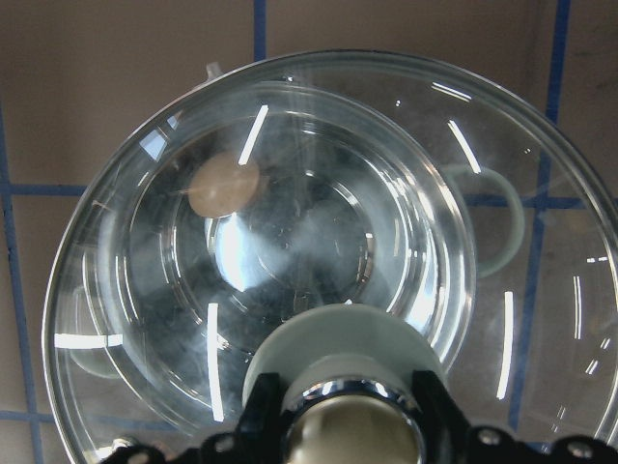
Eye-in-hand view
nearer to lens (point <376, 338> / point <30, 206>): point <376, 338>
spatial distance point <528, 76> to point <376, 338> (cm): 30.7
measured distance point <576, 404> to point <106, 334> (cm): 42.0
